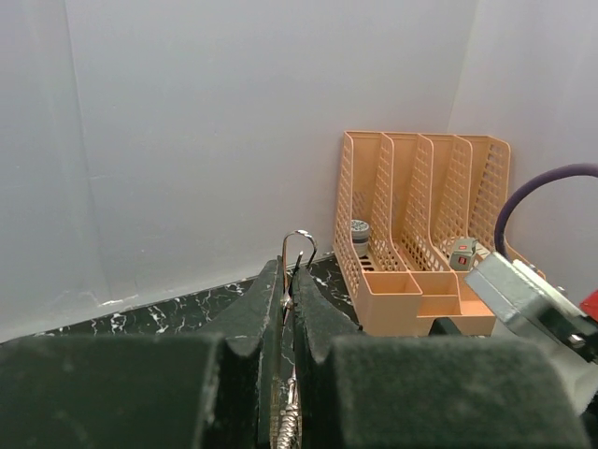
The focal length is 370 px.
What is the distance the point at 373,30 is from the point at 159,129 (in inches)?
17.60

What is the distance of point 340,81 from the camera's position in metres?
0.718

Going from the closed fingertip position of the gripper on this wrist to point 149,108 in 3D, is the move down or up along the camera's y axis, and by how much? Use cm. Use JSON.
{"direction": "up", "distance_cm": 20.5}

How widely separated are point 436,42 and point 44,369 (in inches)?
35.67

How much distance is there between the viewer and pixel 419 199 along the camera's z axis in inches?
30.66

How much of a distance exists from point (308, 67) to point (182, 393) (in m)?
0.716

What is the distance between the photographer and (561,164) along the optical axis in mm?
671

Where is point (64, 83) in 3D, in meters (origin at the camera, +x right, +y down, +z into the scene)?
(-0.320, -0.201, 0.508)

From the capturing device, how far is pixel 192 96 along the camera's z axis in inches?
23.57

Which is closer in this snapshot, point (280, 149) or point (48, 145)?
point (48, 145)

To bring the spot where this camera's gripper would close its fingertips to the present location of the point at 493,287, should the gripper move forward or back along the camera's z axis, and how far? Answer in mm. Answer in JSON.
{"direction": "forward", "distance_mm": 30}

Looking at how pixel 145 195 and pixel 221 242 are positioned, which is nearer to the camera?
pixel 145 195

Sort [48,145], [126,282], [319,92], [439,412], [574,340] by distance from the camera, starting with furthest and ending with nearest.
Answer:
[319,92] > [126,282] > [48,145] > [574,340] > [439,412]

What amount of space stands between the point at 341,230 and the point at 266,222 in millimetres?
163

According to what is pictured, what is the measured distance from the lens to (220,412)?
0.134ft

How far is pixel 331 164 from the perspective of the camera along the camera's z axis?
2.578ft

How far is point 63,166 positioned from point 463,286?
26.80 inches

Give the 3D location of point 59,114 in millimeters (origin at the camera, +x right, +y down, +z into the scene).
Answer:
(-333, -161, 518)

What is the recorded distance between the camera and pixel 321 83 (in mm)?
701

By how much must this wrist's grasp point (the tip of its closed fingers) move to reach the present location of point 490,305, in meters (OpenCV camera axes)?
(0.098, 0.019, 0.027)

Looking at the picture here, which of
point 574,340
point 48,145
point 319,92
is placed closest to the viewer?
point 574,340

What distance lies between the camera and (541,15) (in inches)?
26.11

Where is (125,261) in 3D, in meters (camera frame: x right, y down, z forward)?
(-0.293, 0.060, 0.641)

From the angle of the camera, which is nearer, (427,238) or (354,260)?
(354,260)

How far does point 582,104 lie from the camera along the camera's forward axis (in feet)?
2.064

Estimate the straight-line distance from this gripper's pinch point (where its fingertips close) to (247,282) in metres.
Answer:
0.599

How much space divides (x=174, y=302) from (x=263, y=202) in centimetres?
25.3
